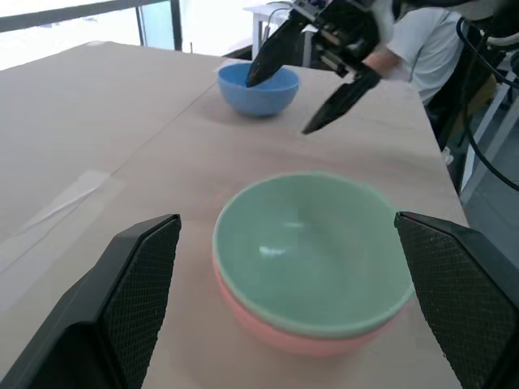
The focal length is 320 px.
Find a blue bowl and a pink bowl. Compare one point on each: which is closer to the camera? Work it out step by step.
Blue bowl: pixel (268, 99), depth ≈ 44.5 cm
Pink bowl: pixel (287, 342), depth ≈ 17.1 cm
Compare the depths: 17.1 < 44.5
Closer to the camera: pink bowl
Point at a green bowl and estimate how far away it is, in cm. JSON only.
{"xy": [309, 253], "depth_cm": 25.9}
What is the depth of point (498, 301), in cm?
6.0
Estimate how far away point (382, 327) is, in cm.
16.3
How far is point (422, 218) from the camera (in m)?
0.091
